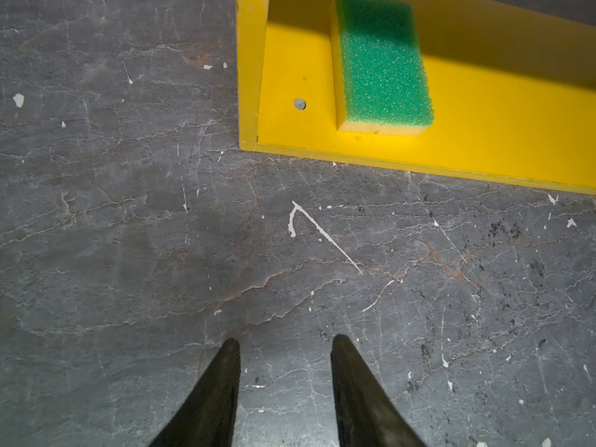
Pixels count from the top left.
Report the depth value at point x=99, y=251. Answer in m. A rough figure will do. 0.15 m
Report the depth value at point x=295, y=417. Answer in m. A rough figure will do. 0.15 m
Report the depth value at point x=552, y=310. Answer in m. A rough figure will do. 0.21 m
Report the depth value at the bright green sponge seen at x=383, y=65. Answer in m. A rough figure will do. 0.19 m
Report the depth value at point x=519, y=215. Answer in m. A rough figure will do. 0.23 m
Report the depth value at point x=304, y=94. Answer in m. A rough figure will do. 0.19 m
